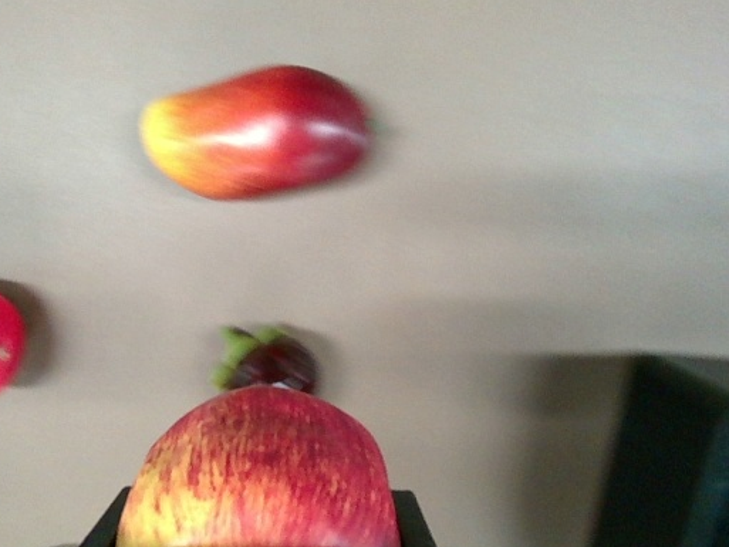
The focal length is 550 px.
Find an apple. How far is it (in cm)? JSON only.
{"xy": [260, 543], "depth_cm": 11.3}
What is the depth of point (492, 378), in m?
0.35
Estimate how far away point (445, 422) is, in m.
0.36
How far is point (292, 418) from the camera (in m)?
0.14
